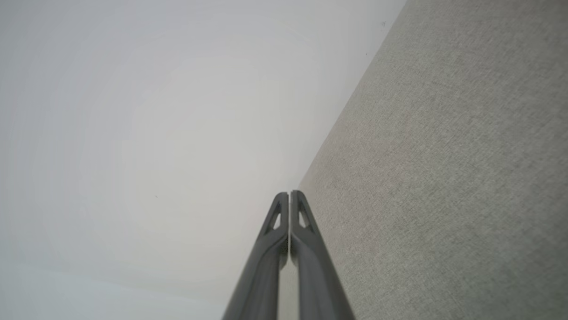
shallower of the point at (508, 10) and the point at (170, 168): the point at (508, 10)
closest to lens, the point at (389, 159) or the point at (262, 175): the point at (389, 159)
measured depth of the point at (189, 118): 0.509 meters
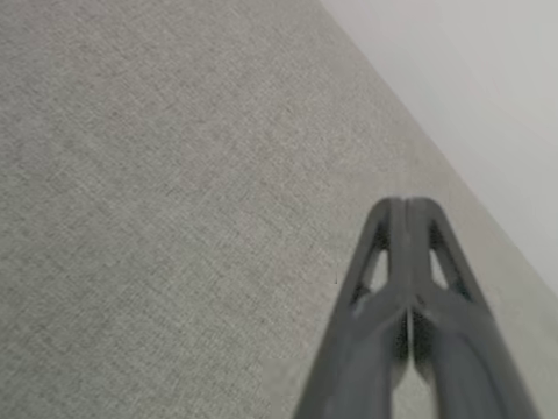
shallower of the point at (184, 285) and the point at (491, 69): the point at (184, 285)
measured depth of the point at (127, 256): 0.214 meters
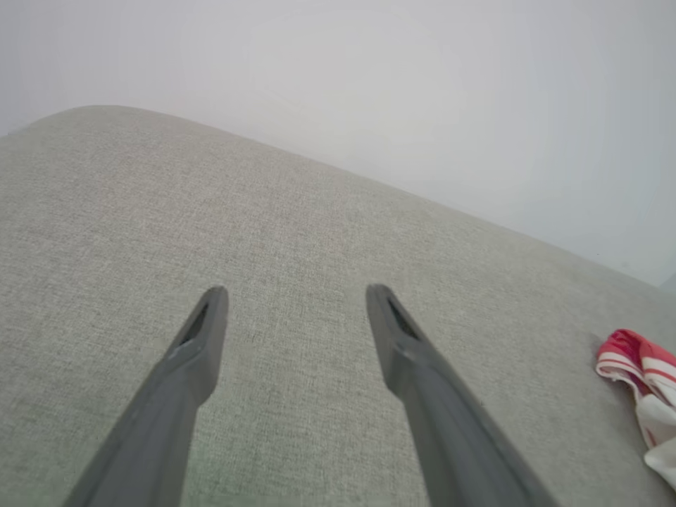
shallower of the point at (354, 489) and the point at (548, 348): the point at (354, 489)
measured depth of the point at (96, 383): 0.141 meters
